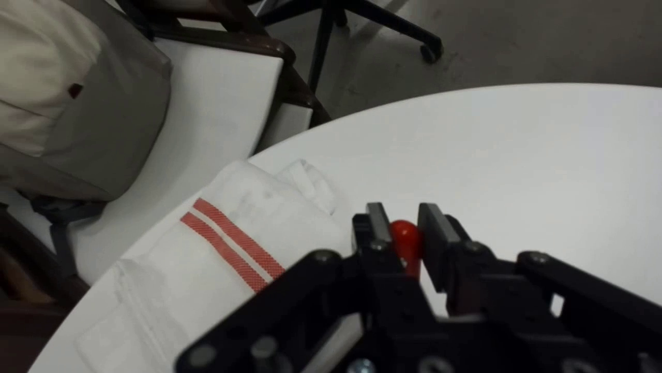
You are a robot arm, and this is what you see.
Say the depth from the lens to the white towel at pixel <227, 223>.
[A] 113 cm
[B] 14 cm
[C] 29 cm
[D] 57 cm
C
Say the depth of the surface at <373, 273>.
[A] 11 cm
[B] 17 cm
A
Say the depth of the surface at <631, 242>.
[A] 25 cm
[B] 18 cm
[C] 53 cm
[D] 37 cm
A
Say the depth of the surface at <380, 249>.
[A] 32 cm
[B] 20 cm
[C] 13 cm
C
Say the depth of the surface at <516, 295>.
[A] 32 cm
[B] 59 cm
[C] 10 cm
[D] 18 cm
C
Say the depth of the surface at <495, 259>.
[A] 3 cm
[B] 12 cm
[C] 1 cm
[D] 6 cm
B
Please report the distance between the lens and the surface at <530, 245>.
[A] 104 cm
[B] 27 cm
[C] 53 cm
B
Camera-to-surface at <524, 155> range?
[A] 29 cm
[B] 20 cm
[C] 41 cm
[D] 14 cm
A
